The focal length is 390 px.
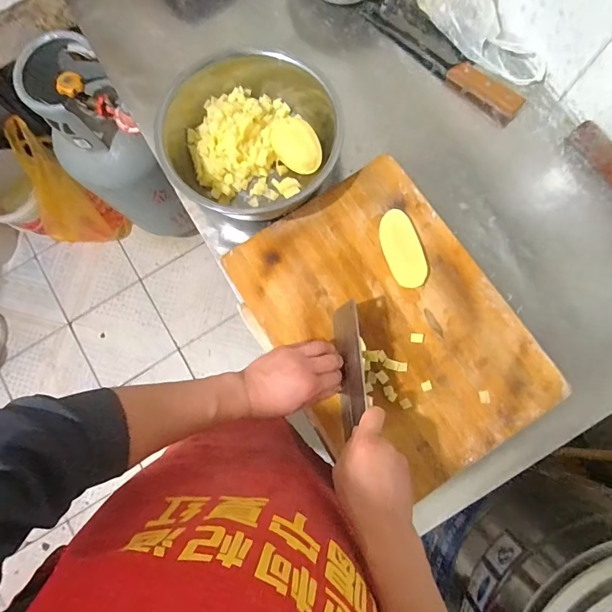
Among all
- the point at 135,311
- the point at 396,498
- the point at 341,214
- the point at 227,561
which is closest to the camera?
the point at 227,561

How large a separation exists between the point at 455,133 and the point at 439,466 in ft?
1.633

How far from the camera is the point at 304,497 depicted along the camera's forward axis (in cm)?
40.7

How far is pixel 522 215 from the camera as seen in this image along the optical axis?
0.579 meters

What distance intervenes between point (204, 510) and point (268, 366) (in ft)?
0.555

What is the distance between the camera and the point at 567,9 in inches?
20.82

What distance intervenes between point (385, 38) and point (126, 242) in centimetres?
118.0

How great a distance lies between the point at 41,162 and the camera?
117.9cm

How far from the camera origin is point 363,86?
653 mm

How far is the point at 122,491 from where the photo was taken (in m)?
0.420

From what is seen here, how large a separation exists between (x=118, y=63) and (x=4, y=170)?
0.977m

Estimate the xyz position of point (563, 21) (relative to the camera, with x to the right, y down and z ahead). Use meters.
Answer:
(0.356, -0.394, 0.540)

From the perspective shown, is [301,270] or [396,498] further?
[301,270]

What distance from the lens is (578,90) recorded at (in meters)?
0.577

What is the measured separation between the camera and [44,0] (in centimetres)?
80.1

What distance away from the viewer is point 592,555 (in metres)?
0.491

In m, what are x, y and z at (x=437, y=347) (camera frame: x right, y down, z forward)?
(0.185, 0.059, 0.550)

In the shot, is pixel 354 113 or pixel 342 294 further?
pixel 354 113

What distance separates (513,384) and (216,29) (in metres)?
0.772

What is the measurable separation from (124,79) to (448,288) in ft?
2.210

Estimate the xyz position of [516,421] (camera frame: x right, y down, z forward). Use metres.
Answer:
(0.281, 0.154, 0.521)

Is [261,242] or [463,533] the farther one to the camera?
[463,533]

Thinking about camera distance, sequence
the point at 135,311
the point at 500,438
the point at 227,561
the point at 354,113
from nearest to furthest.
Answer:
1. the point at 227,561
2. the point at 500,438
3. the point at 354,113
4. the point at 135,311
